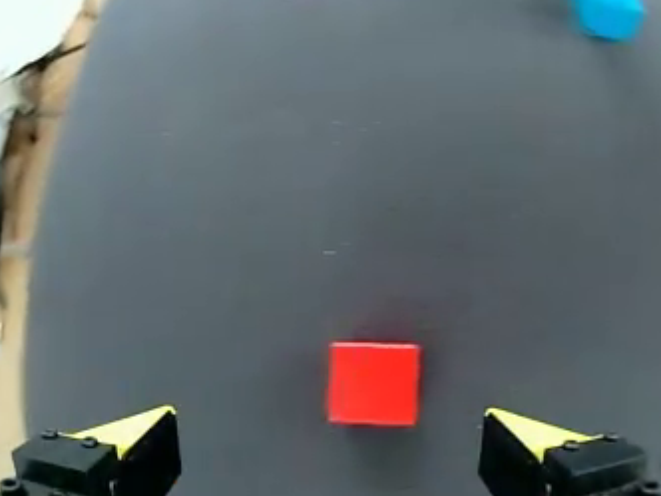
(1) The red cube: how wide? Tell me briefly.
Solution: 1.3 inches or so.
